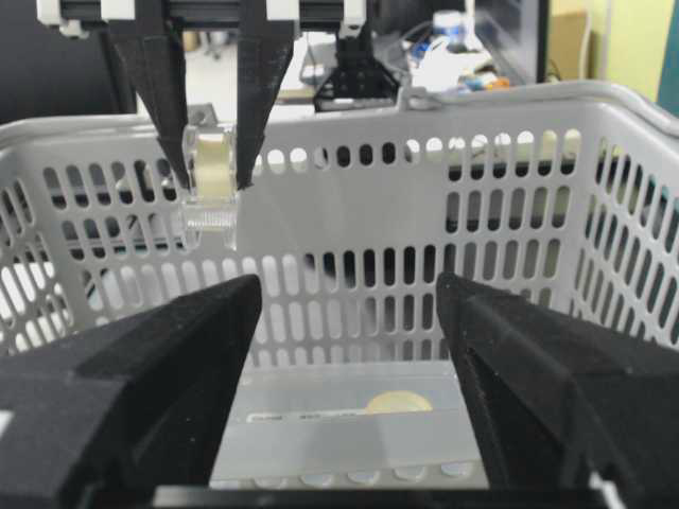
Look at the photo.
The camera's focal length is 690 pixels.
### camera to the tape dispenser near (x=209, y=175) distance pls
I'd say 10.6 in.

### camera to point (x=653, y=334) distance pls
I'd say 14.2 in.

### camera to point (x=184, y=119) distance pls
I'd say 10.9 in.

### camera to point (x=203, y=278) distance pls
I'd say 17.8 in.

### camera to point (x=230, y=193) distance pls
I'd say 10.7 in.

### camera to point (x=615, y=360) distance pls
I'd say 3.6 in.

